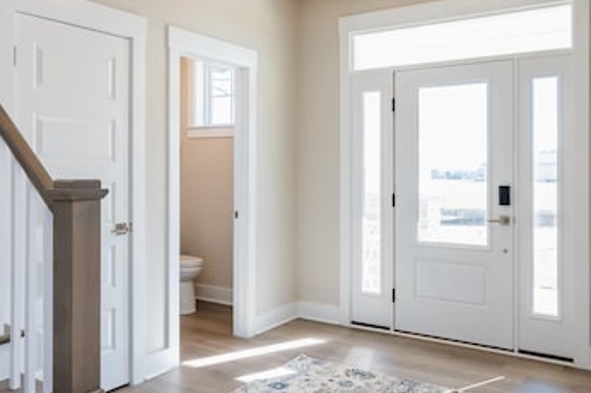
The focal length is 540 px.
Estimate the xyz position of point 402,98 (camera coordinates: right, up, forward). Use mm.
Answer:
(841, 777, 4222)

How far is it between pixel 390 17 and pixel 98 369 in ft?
11.0

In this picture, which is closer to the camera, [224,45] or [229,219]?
[224,45]

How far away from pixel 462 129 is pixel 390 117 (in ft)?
1.92

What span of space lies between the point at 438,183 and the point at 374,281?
0.96 meters

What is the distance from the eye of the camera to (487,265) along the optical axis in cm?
392

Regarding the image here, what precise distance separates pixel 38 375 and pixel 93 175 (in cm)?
108

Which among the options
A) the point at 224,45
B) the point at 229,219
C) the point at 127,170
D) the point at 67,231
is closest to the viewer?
the point at 67,231

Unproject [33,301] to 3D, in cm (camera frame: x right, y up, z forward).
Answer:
(-97, -39, 206)

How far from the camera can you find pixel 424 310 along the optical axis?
4.22 metres

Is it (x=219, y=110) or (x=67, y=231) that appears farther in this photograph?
(x=219, y=110)

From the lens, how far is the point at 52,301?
199cm

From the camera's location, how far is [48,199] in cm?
197

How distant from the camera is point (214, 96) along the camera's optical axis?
5.55 metres

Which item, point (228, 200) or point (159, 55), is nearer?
point (159, 55)

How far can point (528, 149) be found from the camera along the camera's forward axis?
12.2ft

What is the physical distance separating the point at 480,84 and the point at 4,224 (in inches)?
124

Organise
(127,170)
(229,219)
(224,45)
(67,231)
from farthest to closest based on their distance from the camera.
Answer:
1. (229,219)
2. (224,45)
3. (127,170)
4. (67,231)

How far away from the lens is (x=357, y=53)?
4.48 m

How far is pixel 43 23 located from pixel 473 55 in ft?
9.37

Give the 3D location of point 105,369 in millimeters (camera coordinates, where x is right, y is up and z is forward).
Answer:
(-1089, -988, 3185)

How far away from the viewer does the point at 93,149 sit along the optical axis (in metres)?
3.11

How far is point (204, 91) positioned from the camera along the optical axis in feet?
18.2
